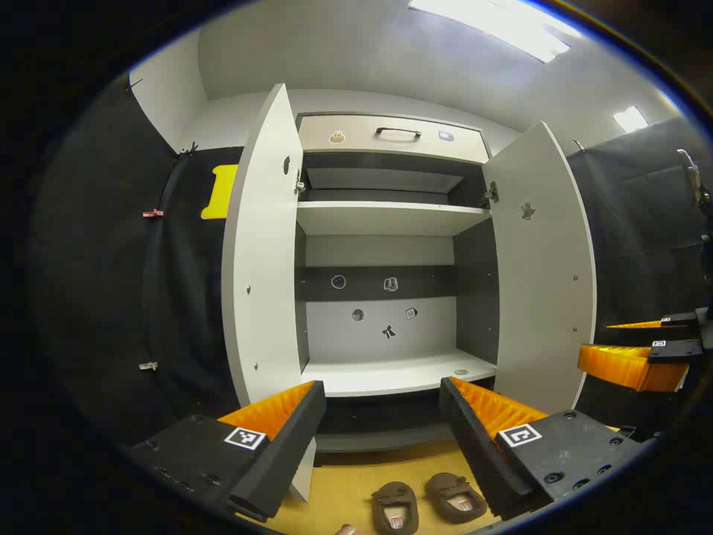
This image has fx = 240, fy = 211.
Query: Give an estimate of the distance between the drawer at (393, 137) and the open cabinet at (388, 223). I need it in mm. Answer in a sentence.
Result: The distance separating the drawer at (393, 137) and the open cabinet at (388, 223) is roughly 273 mm.
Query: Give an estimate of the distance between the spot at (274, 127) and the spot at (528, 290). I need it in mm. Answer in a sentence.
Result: The distance separating the spot at (274, 127) and the spot at (528, 290) is roughly 554 mm.
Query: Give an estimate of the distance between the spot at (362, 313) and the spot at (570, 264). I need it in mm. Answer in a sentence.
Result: The distance separating the spot at (362, 313) and the spot at (570, 264) is roughly 573 mm.
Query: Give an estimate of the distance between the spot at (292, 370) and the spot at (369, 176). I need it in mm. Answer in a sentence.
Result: The distance separating the spot at (292, 370) and the spot at (369, 176) is roughly 624 mm.
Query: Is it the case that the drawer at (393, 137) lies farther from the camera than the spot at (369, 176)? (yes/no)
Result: no
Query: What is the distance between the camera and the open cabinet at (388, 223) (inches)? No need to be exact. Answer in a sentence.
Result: Relative to the camera, the open cabinet at (388, 223) sits at a depth of 25 in.
